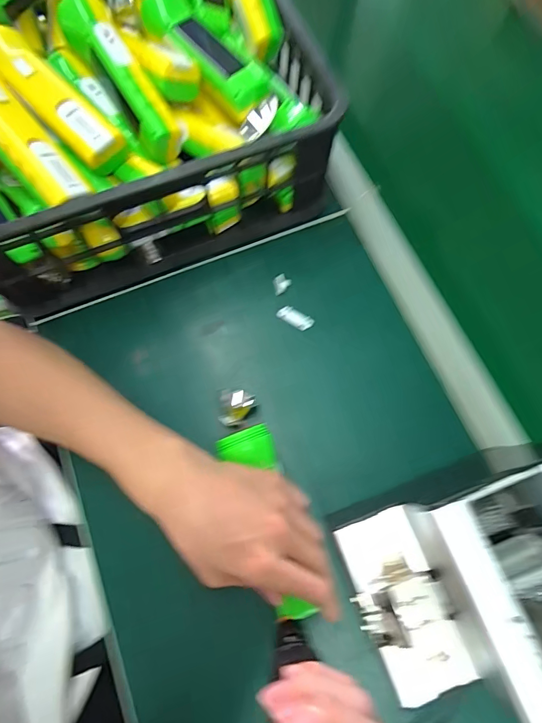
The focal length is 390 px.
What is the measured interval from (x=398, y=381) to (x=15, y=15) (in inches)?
21.53

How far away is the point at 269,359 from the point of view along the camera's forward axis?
1.404 ft

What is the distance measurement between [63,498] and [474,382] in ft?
1.95

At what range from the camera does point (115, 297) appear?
0.45 m

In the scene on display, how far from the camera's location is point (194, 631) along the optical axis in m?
0.39

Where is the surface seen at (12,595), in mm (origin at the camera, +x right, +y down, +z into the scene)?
(-234, 211, 362)

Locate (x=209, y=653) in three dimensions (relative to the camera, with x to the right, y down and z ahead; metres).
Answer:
(-0.057, 0.272, 0.375)

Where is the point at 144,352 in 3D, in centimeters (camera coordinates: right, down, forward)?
(-13.8, -1.1, 43.1)

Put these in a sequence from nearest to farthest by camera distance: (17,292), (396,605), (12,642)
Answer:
(396,605), (12,642), (17,292)

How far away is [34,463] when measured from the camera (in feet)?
1.49

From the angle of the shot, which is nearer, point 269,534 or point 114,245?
point 269,534

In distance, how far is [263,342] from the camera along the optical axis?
0.43m

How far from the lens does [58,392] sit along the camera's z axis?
0.34 metres

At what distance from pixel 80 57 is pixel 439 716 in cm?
70.0

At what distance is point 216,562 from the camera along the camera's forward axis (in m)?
0.29

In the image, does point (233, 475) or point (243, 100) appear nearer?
point (233, 475)

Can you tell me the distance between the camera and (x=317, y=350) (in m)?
0.43

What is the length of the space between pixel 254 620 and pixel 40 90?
531 mm

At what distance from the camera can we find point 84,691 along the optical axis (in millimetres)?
390

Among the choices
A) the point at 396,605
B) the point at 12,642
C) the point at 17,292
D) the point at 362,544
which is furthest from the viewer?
the point at 17,292

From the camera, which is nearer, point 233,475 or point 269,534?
point 269,534

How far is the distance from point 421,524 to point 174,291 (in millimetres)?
345

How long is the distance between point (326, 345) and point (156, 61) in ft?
1.07
